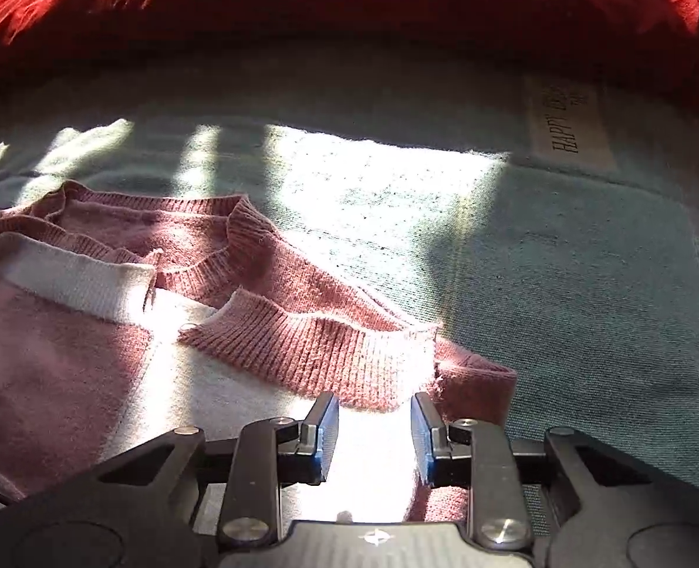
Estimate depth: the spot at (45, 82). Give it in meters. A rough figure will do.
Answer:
0.49
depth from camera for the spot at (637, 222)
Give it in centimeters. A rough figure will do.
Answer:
27
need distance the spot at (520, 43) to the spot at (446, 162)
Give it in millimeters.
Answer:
193
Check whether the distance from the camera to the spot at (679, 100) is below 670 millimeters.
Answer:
yep
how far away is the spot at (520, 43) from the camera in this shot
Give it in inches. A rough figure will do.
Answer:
15
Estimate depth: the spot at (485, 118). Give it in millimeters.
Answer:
345
